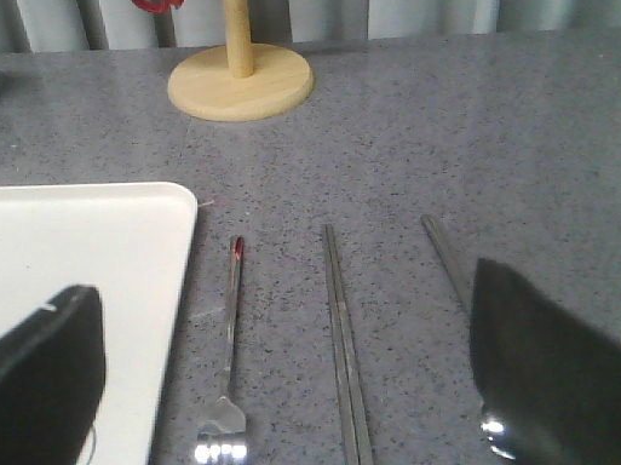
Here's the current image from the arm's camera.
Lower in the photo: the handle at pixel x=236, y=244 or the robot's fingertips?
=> the robot's fingertips
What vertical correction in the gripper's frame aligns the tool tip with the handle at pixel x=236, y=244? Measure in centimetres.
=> down 13.2 centimeters
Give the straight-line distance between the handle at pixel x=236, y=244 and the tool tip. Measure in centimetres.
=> roughly 30.8 centimeters
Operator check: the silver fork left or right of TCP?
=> left
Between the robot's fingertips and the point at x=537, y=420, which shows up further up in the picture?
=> the robot's fingertips
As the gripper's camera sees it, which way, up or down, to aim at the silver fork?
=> down
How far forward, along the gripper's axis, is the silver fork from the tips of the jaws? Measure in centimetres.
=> roughly 13.5 centimeters
